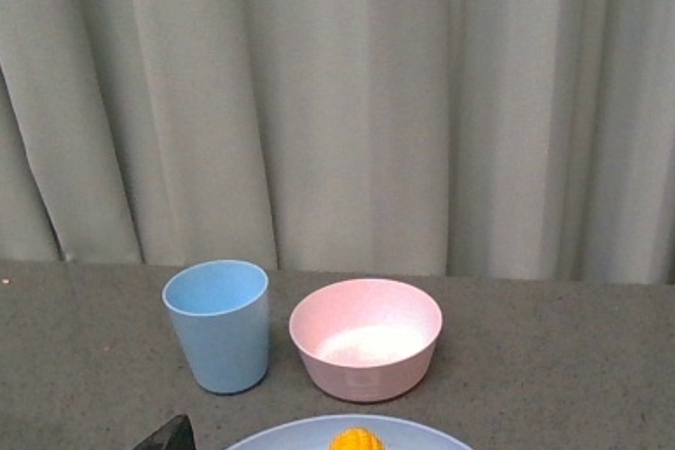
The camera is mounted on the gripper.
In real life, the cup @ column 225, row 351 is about 0.104 metres long.
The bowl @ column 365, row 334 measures 0.113 metres across.
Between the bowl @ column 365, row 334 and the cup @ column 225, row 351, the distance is 0.131 metres.
